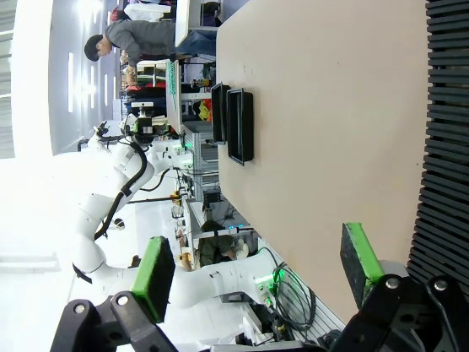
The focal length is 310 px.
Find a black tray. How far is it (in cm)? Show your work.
Location: (239, 99)
Edges: (240, 89), (240, 164)
Size in pixels = 164 - 89 = 75 px
Actual size ≈ 19.4 cm
Depth = focal length · actual size / size in pixels = 310 · 19.4 / 75 = 80.2 cm
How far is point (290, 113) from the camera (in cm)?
55.8
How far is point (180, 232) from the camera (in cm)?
253.3
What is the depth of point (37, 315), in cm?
270.7
